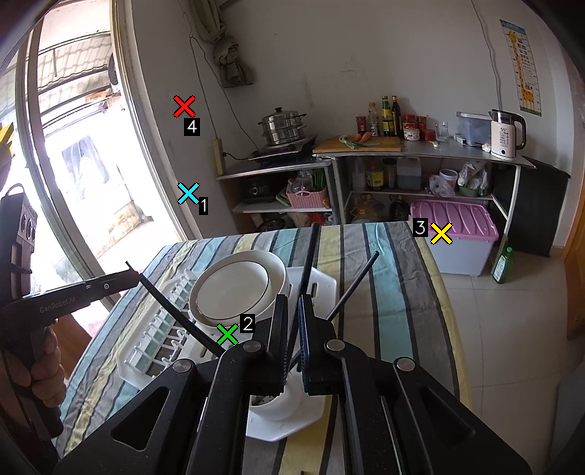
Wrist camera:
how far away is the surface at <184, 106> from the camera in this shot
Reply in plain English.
Around 1011 mm.
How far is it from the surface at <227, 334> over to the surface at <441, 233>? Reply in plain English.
1107 mm
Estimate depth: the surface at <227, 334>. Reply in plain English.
That's 263 mm.
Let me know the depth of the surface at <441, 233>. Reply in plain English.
Its depth is about 957 mm.
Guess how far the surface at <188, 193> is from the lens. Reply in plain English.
Somewhere near 1172 mm.
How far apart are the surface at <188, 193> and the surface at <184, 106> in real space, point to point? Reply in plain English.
532 mm
